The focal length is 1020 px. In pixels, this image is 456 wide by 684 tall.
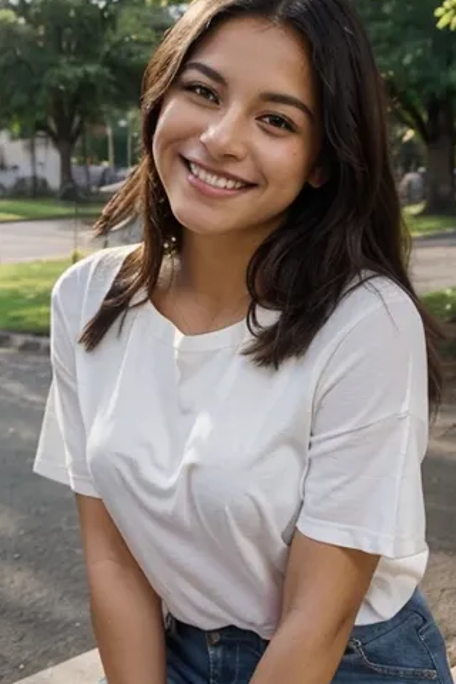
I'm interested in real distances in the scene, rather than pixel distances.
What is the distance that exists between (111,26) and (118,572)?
121ft

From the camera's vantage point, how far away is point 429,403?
6.23 feet

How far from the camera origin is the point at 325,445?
1.63 meters

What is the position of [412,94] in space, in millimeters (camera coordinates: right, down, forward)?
(4651, -6221, 26164)

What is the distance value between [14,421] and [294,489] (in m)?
5.23

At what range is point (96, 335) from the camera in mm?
1923

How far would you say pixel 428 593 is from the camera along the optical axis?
3.70 metres

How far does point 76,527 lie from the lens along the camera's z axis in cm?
459

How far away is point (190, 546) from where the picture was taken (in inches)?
67.3

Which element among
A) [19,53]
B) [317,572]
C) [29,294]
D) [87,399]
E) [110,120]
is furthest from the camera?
[110,120]

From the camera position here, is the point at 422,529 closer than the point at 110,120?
Yes

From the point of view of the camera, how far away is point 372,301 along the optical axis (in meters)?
1.69

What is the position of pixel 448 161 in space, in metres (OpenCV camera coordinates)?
(6.22, -5.08, 29.24)

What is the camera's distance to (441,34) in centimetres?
2387

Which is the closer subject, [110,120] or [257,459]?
[257,459]

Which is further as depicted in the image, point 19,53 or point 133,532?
point 19,53

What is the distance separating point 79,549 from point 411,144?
43772 millimetres

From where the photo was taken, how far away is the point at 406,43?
23.9 meters

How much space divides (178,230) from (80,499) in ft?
1.87

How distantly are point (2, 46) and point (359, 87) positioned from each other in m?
34.1

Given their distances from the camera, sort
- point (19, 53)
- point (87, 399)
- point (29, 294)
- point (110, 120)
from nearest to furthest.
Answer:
point (87, 399), point (29, 294), point (19, 53), point (110, 120)

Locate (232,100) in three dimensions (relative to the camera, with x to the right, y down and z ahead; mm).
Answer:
(8, -408, 1747)

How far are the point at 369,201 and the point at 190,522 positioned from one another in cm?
63
